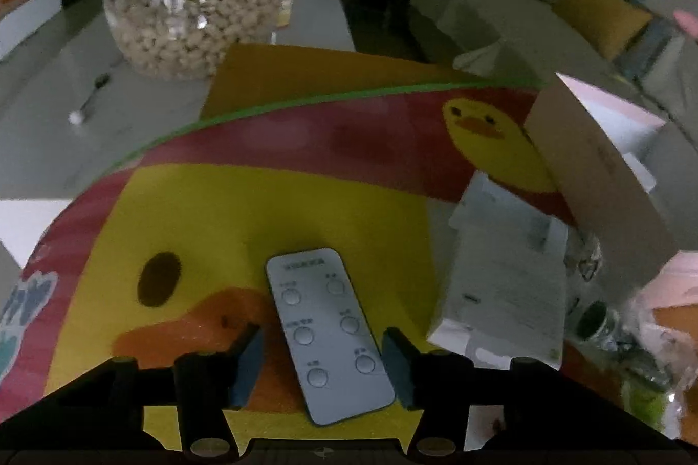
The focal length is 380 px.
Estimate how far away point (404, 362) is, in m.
0.11
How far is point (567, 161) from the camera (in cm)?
25.6
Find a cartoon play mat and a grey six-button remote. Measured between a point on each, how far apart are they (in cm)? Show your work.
Cartoon play mat: pixel (198, 223), depth: about 20.0 cm
Grey six-button remote: pixel (329, 335), depth: about 16.4 cm
Gap across the image: about 8.6 cm
Depth gap = 20.0 - 16.4 = 3.6 cm
Total distance = sqrt(gap across the image^2 + depth gap^2) = sqrt(8.6^2 + 3.6^2) = 9.3 cm
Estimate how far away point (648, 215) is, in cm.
17.3
